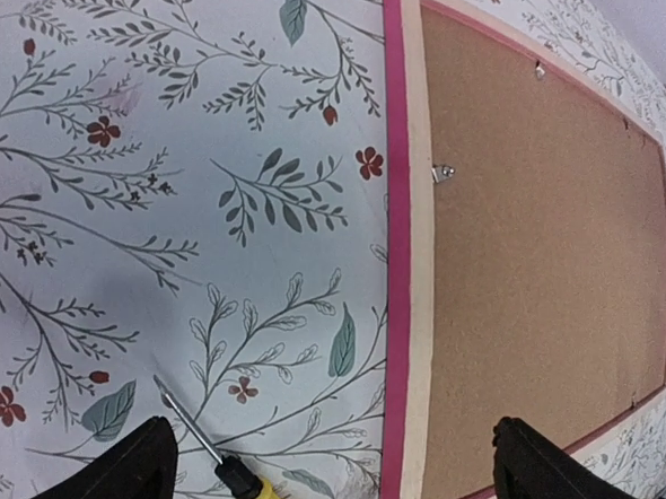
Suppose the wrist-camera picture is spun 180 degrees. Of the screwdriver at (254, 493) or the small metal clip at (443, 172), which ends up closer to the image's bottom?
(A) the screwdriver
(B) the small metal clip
B
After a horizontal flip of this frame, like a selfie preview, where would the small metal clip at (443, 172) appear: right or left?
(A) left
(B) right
A
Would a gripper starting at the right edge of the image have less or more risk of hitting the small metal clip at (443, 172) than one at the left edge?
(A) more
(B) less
A
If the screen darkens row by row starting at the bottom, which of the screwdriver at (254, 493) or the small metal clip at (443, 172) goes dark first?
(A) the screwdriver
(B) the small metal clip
A
